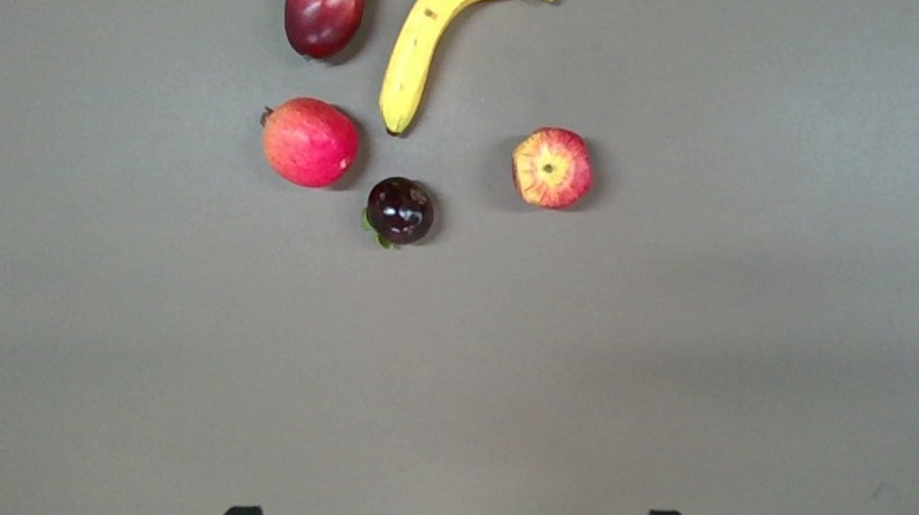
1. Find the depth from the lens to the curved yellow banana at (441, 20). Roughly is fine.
0.55 m
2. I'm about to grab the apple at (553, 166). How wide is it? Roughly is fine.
0.07 m
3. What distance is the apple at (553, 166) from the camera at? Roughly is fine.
0.54 m
